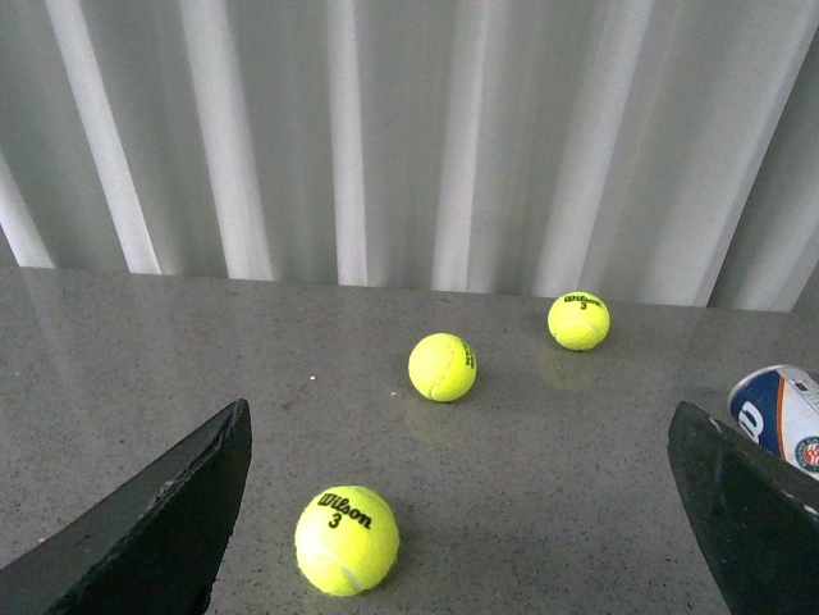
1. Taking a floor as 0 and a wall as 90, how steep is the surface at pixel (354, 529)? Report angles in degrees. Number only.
31
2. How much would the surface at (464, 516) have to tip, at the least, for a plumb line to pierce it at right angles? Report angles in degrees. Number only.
0
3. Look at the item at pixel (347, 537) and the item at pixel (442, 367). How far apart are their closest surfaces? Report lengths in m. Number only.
0.154
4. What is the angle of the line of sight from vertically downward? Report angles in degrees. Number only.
60
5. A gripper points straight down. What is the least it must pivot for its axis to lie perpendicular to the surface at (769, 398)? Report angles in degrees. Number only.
53
